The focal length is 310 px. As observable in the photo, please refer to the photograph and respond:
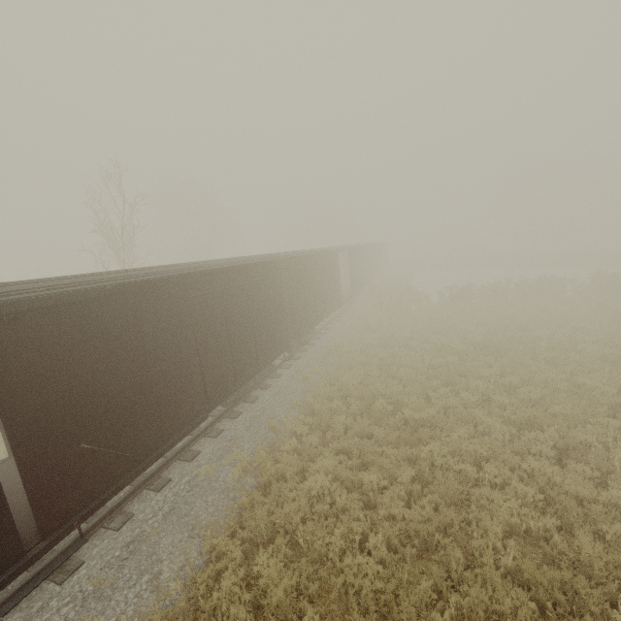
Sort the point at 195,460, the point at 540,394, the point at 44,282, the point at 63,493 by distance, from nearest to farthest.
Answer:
the point at 63,493 → the point at 44,282 → the point at 195,460 → the point at 540,394

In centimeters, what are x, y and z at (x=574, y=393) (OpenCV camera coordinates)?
(805, 253, 945)

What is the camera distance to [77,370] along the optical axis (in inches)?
201

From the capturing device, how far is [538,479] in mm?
6641

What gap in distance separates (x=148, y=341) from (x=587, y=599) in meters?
8.44

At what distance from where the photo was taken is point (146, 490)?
23.6 ft

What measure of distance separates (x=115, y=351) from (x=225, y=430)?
469cm

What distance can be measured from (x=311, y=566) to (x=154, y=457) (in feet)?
12.0

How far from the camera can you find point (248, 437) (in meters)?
9.11

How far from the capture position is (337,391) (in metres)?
11.5

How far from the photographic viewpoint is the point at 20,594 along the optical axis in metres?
4.17

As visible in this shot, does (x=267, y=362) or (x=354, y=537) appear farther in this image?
(x=267, y=362)

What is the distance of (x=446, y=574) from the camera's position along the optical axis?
514cm

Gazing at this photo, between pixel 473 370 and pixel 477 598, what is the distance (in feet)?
27.5

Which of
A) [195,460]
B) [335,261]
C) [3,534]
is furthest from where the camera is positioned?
[335,261]

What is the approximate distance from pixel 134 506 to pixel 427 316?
17635 mm

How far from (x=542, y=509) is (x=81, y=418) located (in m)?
8.85

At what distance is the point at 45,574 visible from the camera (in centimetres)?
440

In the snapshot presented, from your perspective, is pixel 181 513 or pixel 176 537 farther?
pixel 181 513

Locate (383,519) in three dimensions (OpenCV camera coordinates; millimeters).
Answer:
(1474, 4206, 6246)

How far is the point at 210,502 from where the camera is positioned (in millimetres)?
6859

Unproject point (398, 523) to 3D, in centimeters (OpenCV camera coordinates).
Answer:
(171, 415, 605)
